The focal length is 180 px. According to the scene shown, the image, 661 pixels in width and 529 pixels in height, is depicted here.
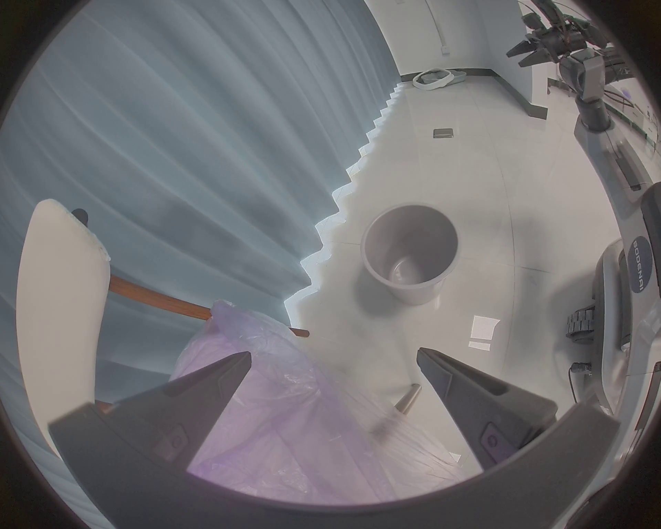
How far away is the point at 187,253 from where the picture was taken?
1.298 feet

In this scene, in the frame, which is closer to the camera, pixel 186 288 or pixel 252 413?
pixel 252 413

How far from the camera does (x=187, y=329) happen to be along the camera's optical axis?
13.82 inches

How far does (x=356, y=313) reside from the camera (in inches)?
23.36

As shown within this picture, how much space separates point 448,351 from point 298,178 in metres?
0.751

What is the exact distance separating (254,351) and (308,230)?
0.550m

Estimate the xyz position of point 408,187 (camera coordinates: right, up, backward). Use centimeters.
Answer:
(35.4, 35.1, -73.3)

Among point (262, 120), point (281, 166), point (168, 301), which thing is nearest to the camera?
point (168, 301)

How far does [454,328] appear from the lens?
427 mm

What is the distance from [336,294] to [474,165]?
84.4cm

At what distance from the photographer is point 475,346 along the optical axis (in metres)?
0.374

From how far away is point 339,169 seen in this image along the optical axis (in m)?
0.798

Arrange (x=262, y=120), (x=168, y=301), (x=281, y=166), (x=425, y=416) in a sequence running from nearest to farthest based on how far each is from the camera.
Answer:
(x=168, y=301)
(x=425, y=416)
(x=262, y=120)
(x=281, y=166)

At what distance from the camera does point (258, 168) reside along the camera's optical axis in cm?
53.5

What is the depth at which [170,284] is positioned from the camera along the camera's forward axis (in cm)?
31.8

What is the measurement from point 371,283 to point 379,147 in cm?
87.1

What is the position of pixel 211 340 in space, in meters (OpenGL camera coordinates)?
(-0.163, -0.105, -0.205)

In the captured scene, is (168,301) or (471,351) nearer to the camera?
(168,301)

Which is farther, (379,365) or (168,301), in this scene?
(379,365)

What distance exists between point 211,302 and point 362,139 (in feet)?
3.653

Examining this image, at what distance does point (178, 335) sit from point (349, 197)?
0.886 meters

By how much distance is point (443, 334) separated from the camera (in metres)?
0.435

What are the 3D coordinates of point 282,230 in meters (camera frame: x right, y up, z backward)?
(-0.167, 0.117, -0.601)
